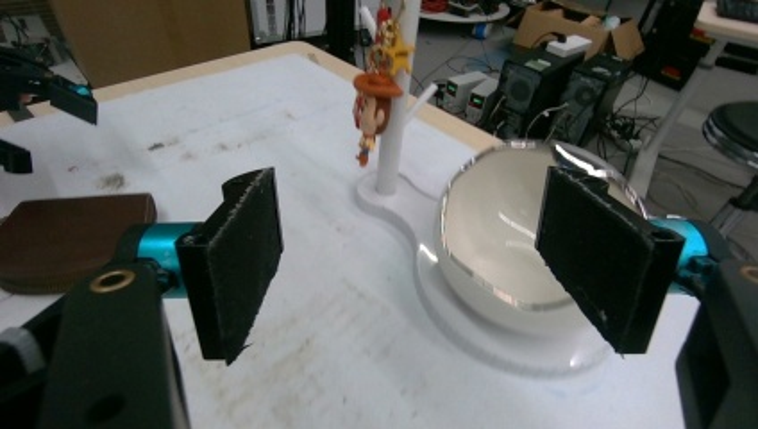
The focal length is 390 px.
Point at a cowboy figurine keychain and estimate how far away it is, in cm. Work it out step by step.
Location: (378, 88)
Opposite edges: (356, 78), (400, 93)
Span in pixels = sqrt((400 - 356)^2 + (93 - 78)^2) = 46 px
True span: about 3.5 cm
Distance from the camera = focal length * true span / span in pixels = 390 * 3.5 / 46 = 29.7 cm
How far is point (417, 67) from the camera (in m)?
2.336
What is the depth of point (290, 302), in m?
0.294
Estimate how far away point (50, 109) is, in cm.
49.3
